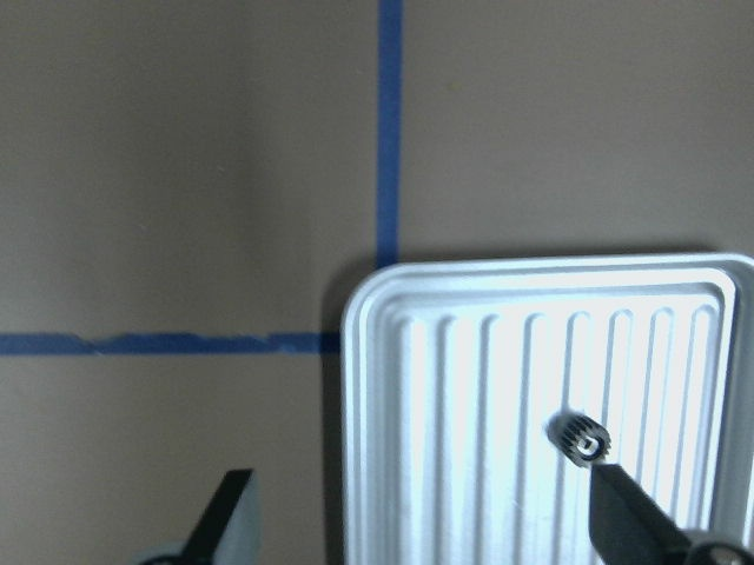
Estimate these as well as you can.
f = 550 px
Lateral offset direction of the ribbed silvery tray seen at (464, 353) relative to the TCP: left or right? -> It's right for the ribbed silvery tray seen at (464, 353).
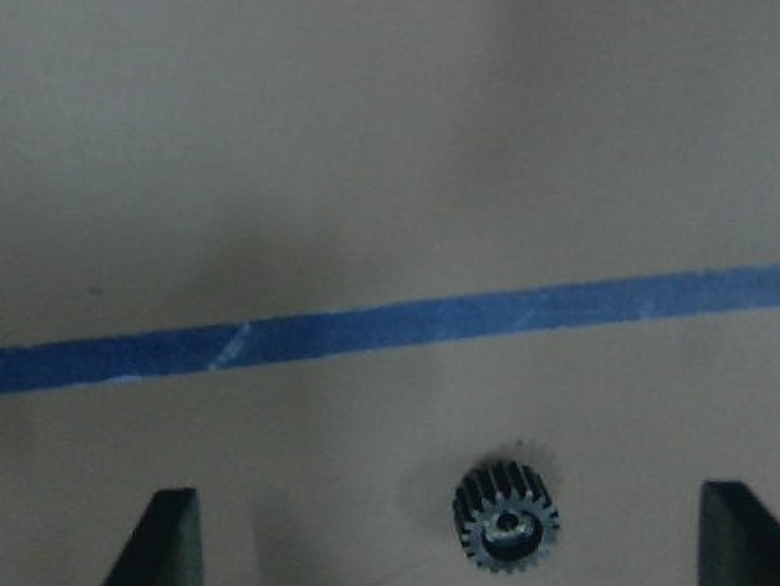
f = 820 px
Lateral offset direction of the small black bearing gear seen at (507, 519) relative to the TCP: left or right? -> It's right for the small black bearing gear seen at (507, 519).
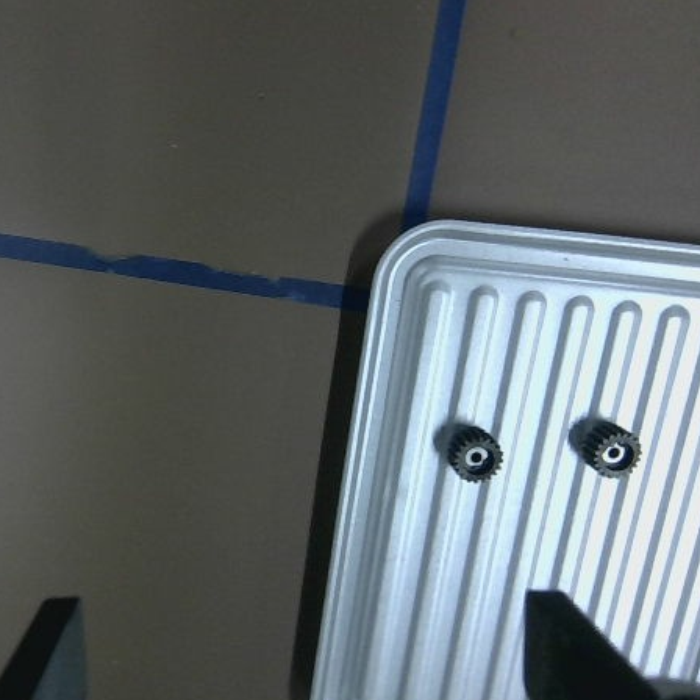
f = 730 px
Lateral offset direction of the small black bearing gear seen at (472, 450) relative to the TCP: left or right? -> It's right for the small black bearing gear seen at (472, 450).
